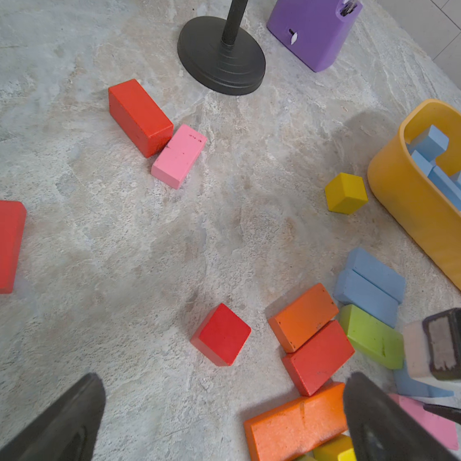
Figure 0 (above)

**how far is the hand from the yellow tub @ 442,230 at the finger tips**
Around 29.7 cm.

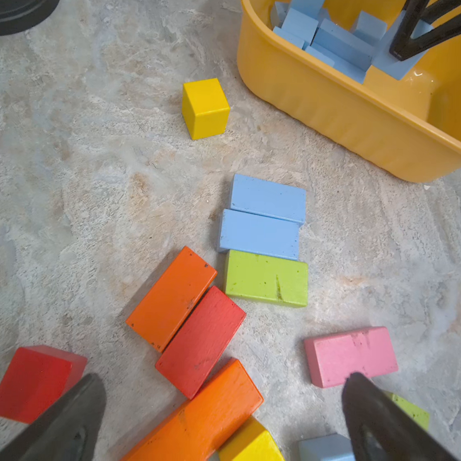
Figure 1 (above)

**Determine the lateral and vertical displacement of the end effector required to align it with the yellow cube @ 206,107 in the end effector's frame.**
1.5 cm left, then 6.5 cm up.

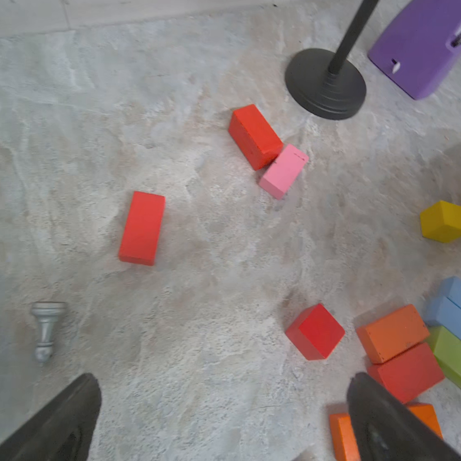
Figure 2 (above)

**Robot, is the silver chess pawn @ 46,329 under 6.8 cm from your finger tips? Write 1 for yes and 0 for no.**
0

